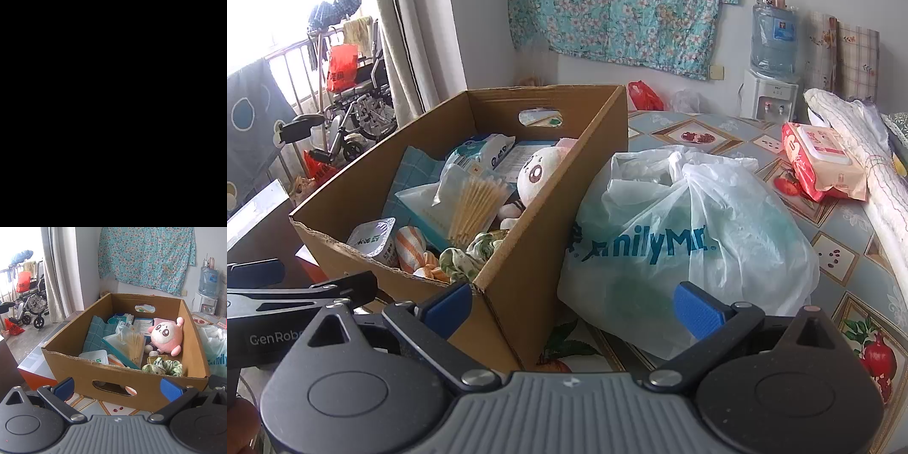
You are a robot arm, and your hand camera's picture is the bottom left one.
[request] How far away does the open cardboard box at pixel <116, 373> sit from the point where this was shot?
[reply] 18.9 cm
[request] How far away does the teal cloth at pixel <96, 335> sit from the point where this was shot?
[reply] 37.1 cm
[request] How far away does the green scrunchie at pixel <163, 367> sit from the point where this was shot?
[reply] 25.1 cm
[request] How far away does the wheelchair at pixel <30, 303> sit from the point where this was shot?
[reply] 159.6 cm
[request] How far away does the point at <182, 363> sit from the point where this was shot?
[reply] 28.7 cm
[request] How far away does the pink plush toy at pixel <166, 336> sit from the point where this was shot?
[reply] 33.9 cm
